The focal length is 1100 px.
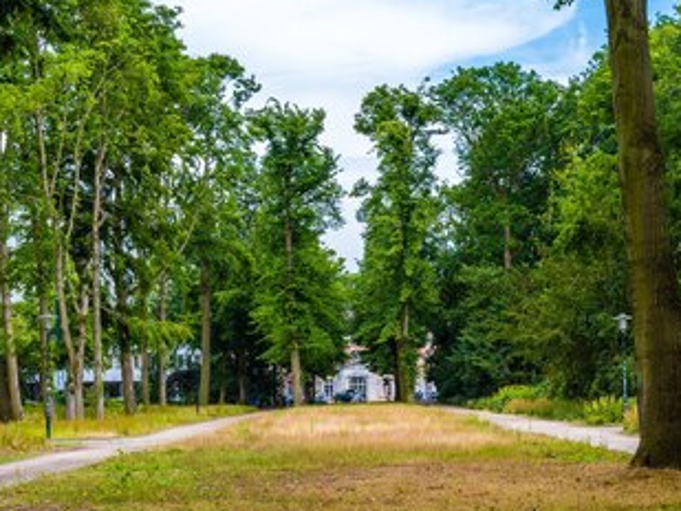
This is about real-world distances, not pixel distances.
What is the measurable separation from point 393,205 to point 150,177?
26.7 m

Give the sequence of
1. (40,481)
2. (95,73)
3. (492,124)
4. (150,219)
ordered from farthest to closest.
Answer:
(492,124)
(150,219)
(95,73)
(40,481)

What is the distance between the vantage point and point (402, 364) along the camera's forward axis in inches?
2827

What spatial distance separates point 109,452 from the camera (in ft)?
82.3

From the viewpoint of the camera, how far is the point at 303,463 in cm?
1963

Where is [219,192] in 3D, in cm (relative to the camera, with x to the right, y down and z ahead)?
(-592, -304, 5399)

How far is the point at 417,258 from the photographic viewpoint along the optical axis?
7127 centimetres

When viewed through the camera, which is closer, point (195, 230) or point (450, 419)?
point (450, 419)

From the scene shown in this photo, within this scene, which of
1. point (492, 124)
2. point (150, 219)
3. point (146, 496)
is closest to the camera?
point (146, 496)

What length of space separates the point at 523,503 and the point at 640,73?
22.7 feet

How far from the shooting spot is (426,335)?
249 feet

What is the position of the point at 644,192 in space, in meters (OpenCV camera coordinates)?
(4.33, -0.89, 15.62)

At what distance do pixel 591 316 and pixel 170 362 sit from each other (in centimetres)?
4409

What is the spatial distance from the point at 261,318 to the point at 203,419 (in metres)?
20.6

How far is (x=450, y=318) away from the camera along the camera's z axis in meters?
74.3

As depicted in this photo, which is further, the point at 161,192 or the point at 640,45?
the point at 161,192

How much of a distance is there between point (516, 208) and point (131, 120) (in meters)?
32.8

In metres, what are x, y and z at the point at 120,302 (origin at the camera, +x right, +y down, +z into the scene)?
(-9.57, 2.08, 47.74)

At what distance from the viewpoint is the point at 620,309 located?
126 ft

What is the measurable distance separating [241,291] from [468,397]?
16.7 m

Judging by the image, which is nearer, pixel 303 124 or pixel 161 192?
pixel 161 192

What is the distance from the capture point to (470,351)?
68508 mm

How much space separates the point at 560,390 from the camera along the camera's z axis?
143 feet
